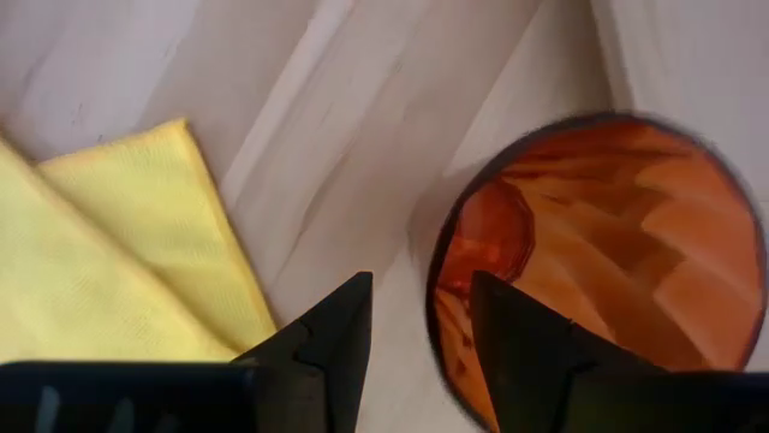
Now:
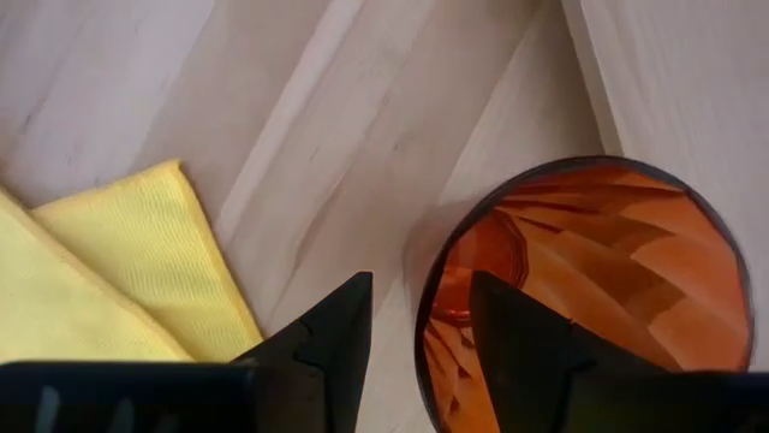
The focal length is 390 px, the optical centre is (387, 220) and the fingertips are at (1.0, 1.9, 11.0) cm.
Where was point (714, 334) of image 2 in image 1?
[722, 301]
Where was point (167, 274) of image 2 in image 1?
[172, 234]
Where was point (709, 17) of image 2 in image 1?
out of view
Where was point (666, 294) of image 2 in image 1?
[676, 263]
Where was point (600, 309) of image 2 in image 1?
[606, 280]
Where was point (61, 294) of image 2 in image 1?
[65, 250]
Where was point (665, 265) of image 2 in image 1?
[676, 233]
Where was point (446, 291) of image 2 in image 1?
[452, 263]
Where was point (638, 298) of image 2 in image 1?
[646, 268]
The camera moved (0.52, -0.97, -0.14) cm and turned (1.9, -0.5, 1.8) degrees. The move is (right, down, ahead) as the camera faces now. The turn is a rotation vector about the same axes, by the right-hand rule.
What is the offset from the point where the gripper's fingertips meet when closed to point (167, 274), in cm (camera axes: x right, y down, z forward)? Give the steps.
In image 1: (172, 234)
Lens distortion: small
Corrected for the turn = (172, 234) rotated by (-1.9, 0.5, -1.8) degrees = (177, 254)
Disparity in y = 254 - 274 = -20 px
Pixels from centre = 254 - 220 = 34 px
Depth = (focal length * move down - pixels from centre * move ahead) / disparity = (390 * (-0.97) - 34 * (-0.14)) / (-20) = (-378.3 - (-4.76)) / (-20) = -373.54 / (-20) = 18.7 cm
Right of the camera = (x - centre x) * depth / focal length = (167 - 387) * 18.7 / 390 = -10.5 cm
Down from the camera = (y - centre y) * depth / focal length = (274 - 220) * 18.7 / 390 = 2.6 cm
Offset = (right, down, depth) - fingertips = (-10.5, 2.6, 18.7) - (1.0, 1.9, 11.0) = (-11.5, 0.7, 7.7) cm
If I closed now, would that point be between the fingertips? no
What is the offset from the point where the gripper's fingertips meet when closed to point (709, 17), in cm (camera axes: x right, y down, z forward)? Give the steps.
In image 1: out of view, so can't triangulate
Depth by eye ~ 17.2 cm
Right of the camera ~ 14.4 cm
Down from the camera ~ -9.1 cm
Offset = (right, down, depth) - fingertips = (14.4, -9.1, 17.2) - (1.0, 1.9, 11.0) = (13.4, -11.0, 6.2) cm
If I closed now, would that point be between the fingertips? no
